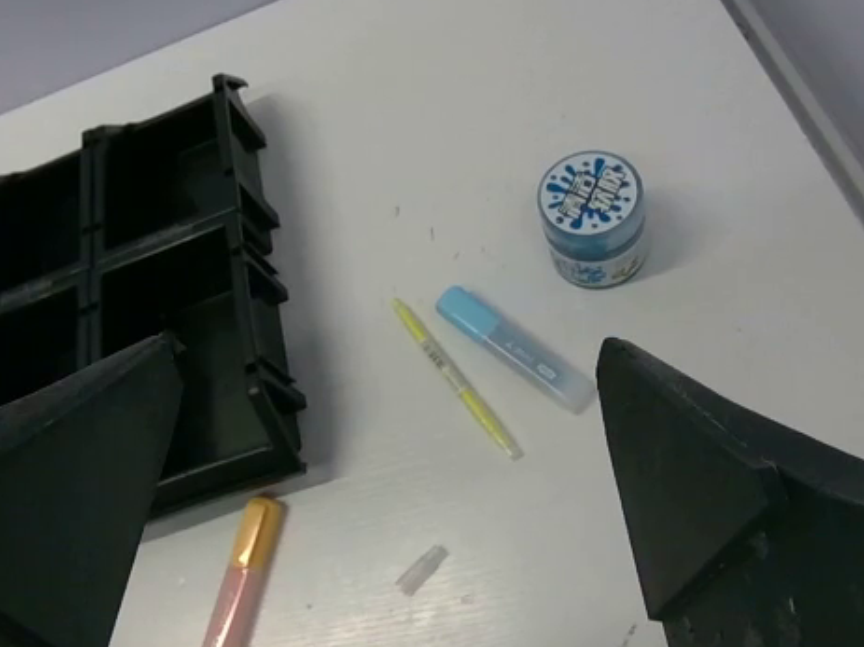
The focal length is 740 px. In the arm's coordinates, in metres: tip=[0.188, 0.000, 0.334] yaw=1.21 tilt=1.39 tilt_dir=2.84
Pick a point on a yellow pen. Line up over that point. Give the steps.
Yellow pen: pixel (465, 390)
Going straight down, the gripper lands at: (584, 556)
Error right in the image ≈ -0.066 m
Error up in the image ≈ 0.104 m
Image right, in the arm's axes = (cos(yaw), sin(yaw)) = (cos(1.21), sin(1.21)) = (0.353, 0.936)
Image up, in the arm's axes = (-sin(yaw), cos(yaw)) = (-0.936, 0.353)
Move = error right × image right + error up × image up = -0.066 × (0.353, 0.936) + 0.104 × (-0.936, 0.353) = (-0.121, -0.025) m
Goal = tip + move = (0.188, 0.000) + (-0.121, -0.025) = (0.067, -0.025) m
Length of the move = √((-0.121)² + (-0.025)²) = 0.124 m
Already lined up (within 0.02 m)? 0.124 ≥ 0.02, so no
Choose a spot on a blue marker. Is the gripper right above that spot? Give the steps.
Blue marker: pixel (461, 306)
Going straight down, the gripper lands at: (584, 556)
Error right in the image ≈ -0.064 m
Error up in the image ≈ 0.160 m
Image right, in the arm's axes = (cos(yaw), sin(yaw)) = (cos(1.21), sin(1.21)) = (0.353, 0.936)
Image up, in the arm's axes = (-sin(yaw), cos(yaw)) = (-0.936, 0.353)
Move = error right × image right + error up × image up = -0.064 × (0.353, 0.936) + 0.160 × (-0.936, 0.353) = (-0.172, -0.003) m
Goal = tip + move = (0.188, 0.000) + (-0.172, -0.003) = (0.016, -0.003) m
Length of the move = √((-0.172)² + (-0.003)²) = 0.172 m
Lined up (within 0.02 m)? 0.172 ≥ 0.02, so no
